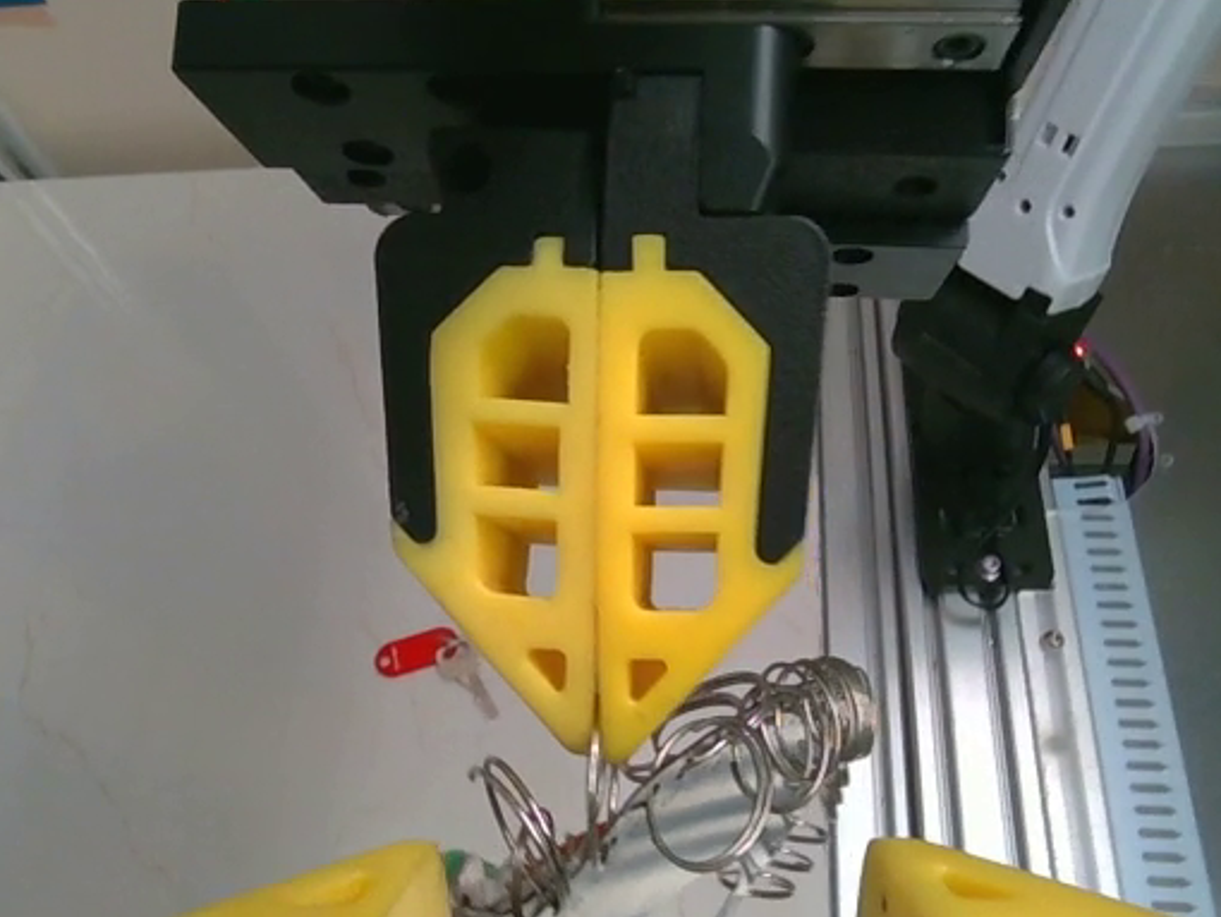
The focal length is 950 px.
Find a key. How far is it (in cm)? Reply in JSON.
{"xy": [415, 659], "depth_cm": 53.5}
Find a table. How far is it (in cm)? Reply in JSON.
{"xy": [161, 444], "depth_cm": 63.9}
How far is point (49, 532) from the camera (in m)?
0.61
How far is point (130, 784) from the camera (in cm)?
52.2
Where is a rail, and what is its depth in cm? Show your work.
Pixel: (1116, 635)
Edges: (1090, 709), (1170, 693)
Span in the image = sqrt((1170 - 1090)^2 + (709 - 693)^2) = 82 px
Real span ≈ 4.2 cm
Distance = focal length * real span / span in the image = 950 * 4.2 / 82 = 48.7 cm
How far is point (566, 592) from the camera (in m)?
0.12
